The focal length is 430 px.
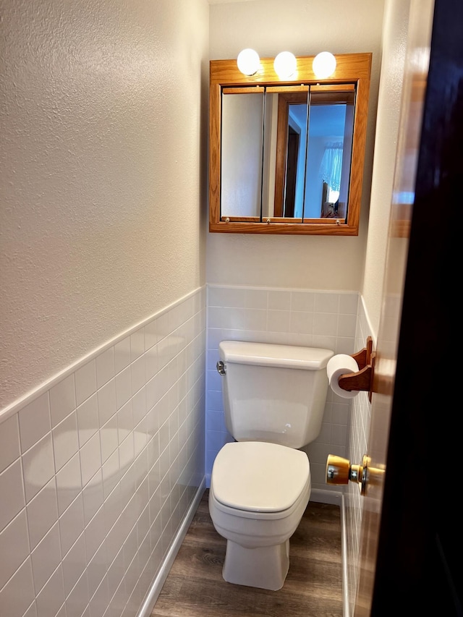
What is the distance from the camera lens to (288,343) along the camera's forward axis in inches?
83.1

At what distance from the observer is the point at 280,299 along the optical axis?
2.08 meters

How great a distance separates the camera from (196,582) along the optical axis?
5.62ft

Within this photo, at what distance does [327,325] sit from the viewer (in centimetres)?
206

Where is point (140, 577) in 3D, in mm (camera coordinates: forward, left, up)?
(1468, 310, -919)

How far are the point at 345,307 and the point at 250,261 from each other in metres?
0.50

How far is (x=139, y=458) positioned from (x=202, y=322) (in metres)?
0.83

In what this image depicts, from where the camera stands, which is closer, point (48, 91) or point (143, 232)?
point (48, 91)

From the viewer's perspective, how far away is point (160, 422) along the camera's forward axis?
5.08 ft

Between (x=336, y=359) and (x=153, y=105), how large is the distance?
3.15ft

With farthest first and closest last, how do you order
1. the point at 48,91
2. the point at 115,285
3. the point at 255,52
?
1. the point at 255,52
2. the point at 115,285
3. the point at 48,91

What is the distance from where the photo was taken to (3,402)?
30.0 inches

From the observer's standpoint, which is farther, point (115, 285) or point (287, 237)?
point (287, 237)

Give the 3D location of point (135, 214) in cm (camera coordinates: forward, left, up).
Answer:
(128, 29, 28)

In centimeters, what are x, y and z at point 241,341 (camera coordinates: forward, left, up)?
(214, -5, -16)

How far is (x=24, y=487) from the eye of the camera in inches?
32.9

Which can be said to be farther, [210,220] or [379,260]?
[210,220]

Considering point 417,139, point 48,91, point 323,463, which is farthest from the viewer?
point 323,463

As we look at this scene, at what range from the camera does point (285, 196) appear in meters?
1.93

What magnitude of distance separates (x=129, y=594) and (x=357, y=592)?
98 cm

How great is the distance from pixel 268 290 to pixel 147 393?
888 mm

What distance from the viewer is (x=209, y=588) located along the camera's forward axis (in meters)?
1.69

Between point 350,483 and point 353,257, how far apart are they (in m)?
0.99
